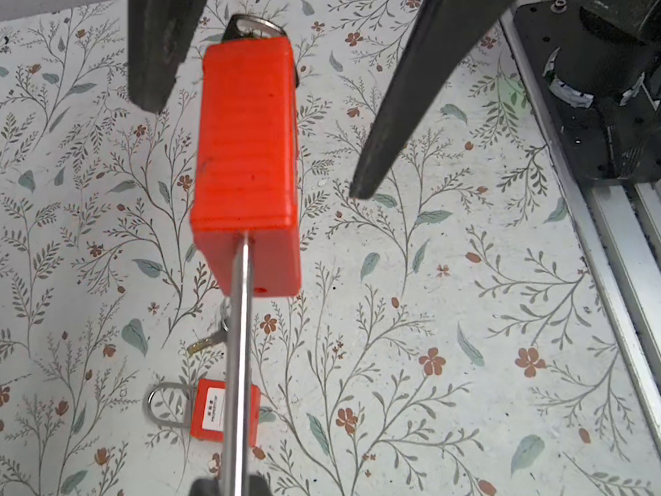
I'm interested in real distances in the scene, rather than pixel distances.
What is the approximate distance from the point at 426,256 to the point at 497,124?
0.144 metres

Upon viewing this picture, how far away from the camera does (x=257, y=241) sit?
0.088 metres

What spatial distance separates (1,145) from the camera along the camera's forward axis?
1.528 feet

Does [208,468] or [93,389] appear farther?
[93,389]

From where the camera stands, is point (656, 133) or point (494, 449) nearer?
point (494, 449)

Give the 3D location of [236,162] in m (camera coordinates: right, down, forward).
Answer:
(-0.019, -0.016, 0.089)

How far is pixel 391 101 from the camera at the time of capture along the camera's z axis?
0.107 meters

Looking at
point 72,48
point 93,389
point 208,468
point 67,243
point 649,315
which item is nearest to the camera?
point 208,468

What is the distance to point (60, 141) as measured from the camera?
0.465 metres

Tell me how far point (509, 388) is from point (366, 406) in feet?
0.318

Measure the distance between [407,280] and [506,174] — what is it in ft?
0.418

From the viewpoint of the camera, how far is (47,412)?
338 millimetres

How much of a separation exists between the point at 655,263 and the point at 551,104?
14.5 centimetres

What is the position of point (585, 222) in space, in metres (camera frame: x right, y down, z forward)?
(0.189, -0.020, 0.409)

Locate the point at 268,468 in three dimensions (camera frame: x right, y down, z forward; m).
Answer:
(-0.046, 0.145, 0.325)

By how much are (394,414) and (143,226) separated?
10.41 inches

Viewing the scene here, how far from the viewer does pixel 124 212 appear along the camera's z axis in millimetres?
421

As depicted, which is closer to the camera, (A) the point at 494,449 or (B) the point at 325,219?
(A) the point at 494,449

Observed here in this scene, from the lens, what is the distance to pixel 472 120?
45.7cm

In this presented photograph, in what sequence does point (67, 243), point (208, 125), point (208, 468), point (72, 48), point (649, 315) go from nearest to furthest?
point (208, 125), point (208, 468), point (649, 315), point (67, 243), point (72, 48)

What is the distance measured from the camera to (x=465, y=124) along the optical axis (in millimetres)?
456

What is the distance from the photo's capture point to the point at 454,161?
1.437 feet

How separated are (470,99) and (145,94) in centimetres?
40.5
